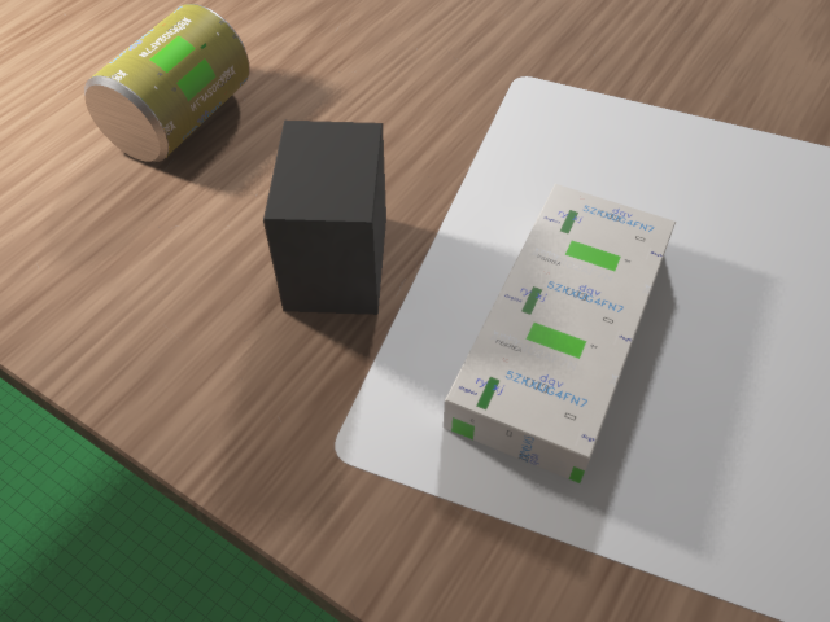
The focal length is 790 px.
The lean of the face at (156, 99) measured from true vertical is 41°.
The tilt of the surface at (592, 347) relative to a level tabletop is 0°.
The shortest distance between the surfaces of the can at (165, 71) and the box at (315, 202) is 4 inches.
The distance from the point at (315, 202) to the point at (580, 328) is 7 inches.
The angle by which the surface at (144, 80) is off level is 28°.
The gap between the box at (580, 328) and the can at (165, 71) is 10 inches.
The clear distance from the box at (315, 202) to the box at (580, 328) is 3 inches.
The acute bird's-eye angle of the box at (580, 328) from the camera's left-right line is 65°.
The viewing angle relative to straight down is 37°.
